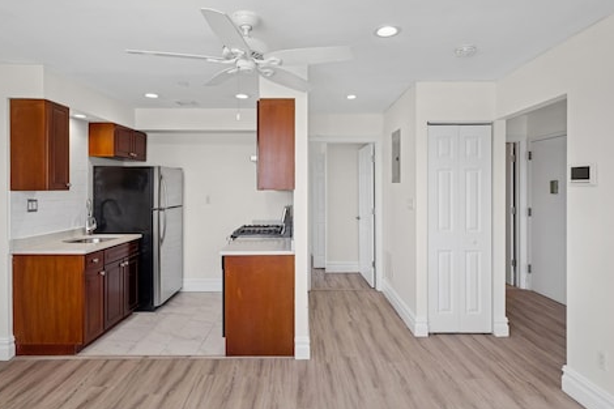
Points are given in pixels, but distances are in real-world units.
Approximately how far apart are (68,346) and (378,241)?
3.82 meters

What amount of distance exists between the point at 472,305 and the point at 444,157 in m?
1.53

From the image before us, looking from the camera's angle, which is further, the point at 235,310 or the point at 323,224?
the point at 323,224

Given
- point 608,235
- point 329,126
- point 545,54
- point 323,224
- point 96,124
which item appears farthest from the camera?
point 323,224

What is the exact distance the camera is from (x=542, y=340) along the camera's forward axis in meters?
3.67

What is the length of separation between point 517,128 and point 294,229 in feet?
12.8

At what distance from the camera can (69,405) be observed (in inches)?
105

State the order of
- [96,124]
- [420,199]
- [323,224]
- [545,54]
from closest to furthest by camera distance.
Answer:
[545,54], [420,199], [96,124], [323,224]

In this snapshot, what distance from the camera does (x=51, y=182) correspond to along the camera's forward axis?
344 centimetres

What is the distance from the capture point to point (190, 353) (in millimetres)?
3466

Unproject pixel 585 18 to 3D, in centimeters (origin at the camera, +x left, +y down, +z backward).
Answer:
(-175, -116, -227)

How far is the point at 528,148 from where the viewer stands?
17.2 ft

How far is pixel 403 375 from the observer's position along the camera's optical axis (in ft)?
9.86

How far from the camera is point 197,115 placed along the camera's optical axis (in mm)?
5011

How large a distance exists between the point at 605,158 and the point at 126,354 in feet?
13.2

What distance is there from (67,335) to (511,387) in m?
3.71

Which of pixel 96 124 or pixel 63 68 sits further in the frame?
pixel 96 124

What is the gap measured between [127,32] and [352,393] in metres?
2.97

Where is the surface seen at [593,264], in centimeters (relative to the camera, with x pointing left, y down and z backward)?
(-190, 40, -247)

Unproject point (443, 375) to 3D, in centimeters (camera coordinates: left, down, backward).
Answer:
(-108, 135, -300)

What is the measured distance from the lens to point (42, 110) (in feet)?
10.9

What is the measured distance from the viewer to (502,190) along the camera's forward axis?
148 inches

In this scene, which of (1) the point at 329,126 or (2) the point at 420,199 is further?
(1) the point at 329,126
